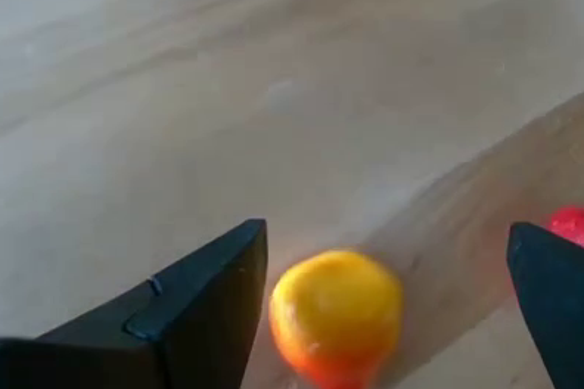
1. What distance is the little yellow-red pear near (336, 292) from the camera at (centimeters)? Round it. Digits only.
12
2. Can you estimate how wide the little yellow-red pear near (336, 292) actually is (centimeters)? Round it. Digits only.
3
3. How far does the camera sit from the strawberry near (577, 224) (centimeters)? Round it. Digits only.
14
